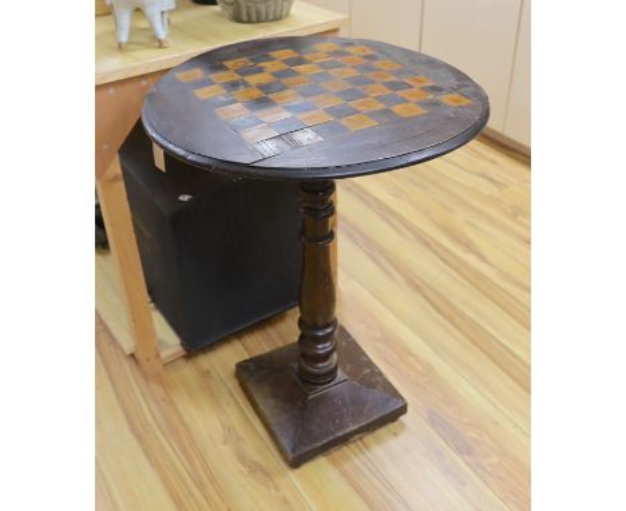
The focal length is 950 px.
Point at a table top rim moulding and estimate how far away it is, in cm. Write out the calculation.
Pixel: (340, 167)
Edges: (145, 127), (487, 117)
Span in pixels = sqrt((487 - 145)^2 + (127 - 117)^2) = 342 px
True span ≈ 52.7 cm
Distance = focal length * true span / span in pixels = 950 * 52.7 / 342 = 146.4 cm
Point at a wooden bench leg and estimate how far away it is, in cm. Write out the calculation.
Pixel: (129, 265)
Edges: (115, 155), (153, 372)
Span in pixels = sqrt((153 - 115)^2 + (372 - 155)^2) = 220 px
True span ≈ 44.2 cm
Distance = focal length * true span / span in pixels = 950 * 44.2 / 220 = 190.9 cm
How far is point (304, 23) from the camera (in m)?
1.918
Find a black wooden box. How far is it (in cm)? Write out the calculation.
Pixel: (210, 244)
Edges: (125, 142), (272, 313)
Span in pixels = sqrt((272 - 125)^2 + (313 - 142)^2) = 225 px
True span ≈ 47.8 cm
Distance = focal length * true span / span in pixels = 950 * 47.8 / 225 = 201.8 cm
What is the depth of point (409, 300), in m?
2.263
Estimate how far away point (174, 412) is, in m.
1.954
